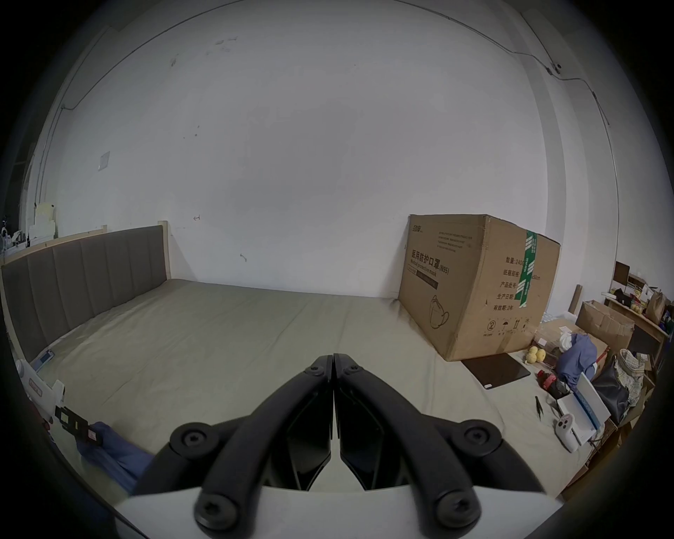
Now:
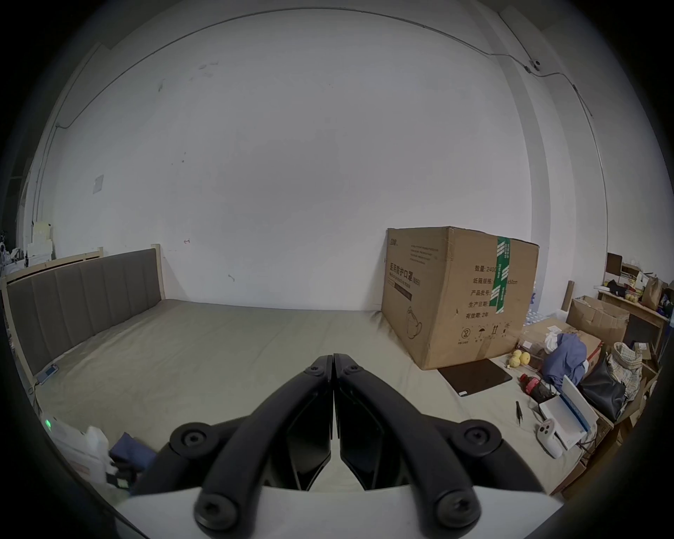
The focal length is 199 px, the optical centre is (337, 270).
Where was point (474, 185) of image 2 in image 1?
[496, 179]
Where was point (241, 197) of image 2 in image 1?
[258, 172]
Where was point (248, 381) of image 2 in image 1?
[267, 370]
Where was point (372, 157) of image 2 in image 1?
[398, 140]
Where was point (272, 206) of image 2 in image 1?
[292, 183]
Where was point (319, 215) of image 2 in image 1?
[341, 195]
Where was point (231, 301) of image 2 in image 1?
[241, 282]
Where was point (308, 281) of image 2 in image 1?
[325, 264]
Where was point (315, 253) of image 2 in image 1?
[335, 235]
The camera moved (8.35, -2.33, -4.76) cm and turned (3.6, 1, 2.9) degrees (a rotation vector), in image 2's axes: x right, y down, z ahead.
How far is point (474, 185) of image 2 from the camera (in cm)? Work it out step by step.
In image 1: (496, 179)
Lens distortion: too large to triangulate
Depth by eye ≈ 106.9 cm
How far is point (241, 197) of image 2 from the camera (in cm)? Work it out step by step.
In image 1: (258, 172)
Lens distortion: too large to triangulate
Depth by eye ≈ 102.2 cm
